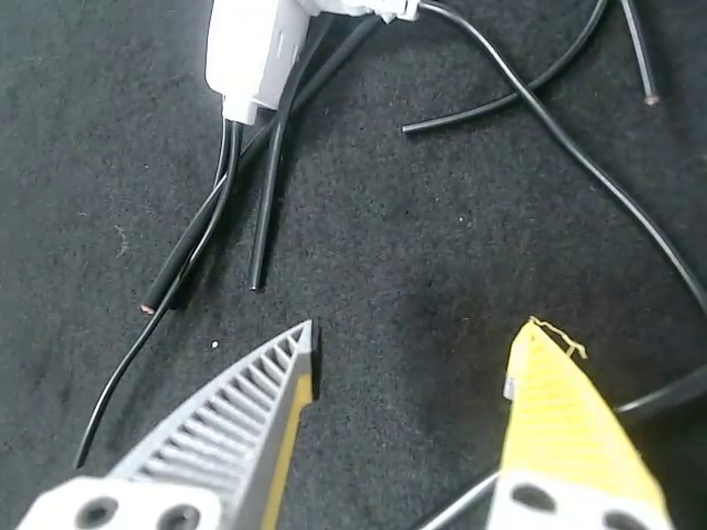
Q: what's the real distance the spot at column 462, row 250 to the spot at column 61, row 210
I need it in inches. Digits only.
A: 6.6
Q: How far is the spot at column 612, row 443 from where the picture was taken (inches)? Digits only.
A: 3.3
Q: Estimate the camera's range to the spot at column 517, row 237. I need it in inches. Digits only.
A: 5.5
